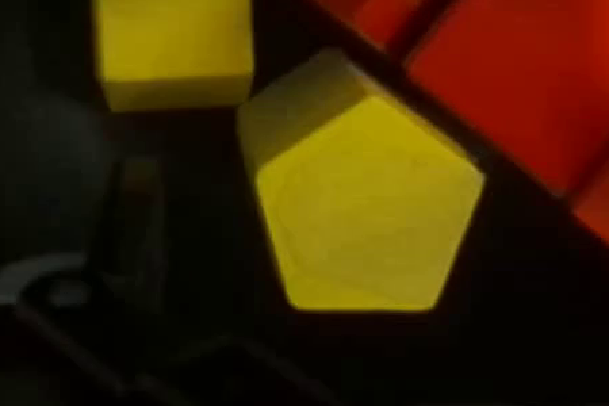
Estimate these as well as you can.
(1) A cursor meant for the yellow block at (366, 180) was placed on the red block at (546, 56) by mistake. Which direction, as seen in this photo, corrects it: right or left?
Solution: left
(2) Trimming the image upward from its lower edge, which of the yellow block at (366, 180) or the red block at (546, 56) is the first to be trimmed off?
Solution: the yellow block
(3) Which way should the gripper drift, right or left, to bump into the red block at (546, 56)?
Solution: right
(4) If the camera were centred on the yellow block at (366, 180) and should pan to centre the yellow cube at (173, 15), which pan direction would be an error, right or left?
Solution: right
